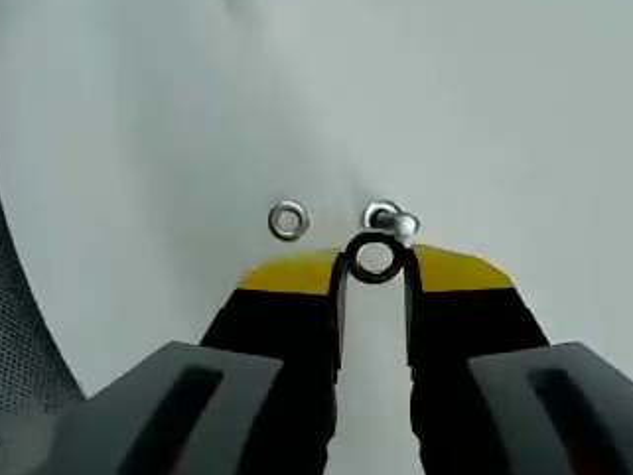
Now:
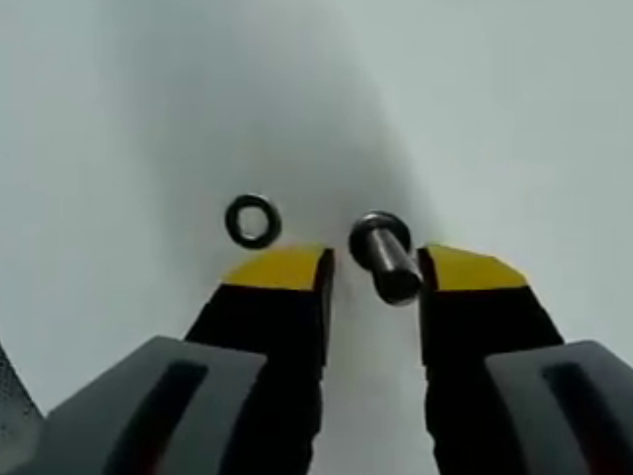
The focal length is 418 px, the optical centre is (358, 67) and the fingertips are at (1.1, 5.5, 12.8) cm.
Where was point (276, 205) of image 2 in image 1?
[306, 211]
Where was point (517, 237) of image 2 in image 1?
[502, 236]
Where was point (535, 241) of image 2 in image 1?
[520, 241]
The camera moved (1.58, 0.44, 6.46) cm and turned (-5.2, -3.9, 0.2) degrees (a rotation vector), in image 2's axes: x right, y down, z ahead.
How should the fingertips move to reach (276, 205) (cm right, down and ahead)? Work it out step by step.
Match in image 1: (306, 211)
Lens distortion: small
Corrected for the turn = (306, 211) rotated by (5.2, 3.9, -0.2) degrees = (336, 169)
Disparity in x = 336 - 276 = 60 px
Pixels from centre = 336 - 358 = -22 px
Depth = (focal length × move right - pixels from centre × move ahead) / disparity = (418 × 1.58 - (-22) × 6.46) / 60 = (660.44 - (-142.12)) / 60 = 802.56 / 60 = 13.4 cm
Right of the camera ≈ -2.8 cm
Down from the camera ≈ 4.7 cm
From the fingertips = (right, down, depth) - fingertips = (-2.8, 4.7, 13.4) - (1.1, 5.5, 12.8) = (-3.9, -0.8, 0.6) cm
If I closed now, would that point be between the fingertips? maybe
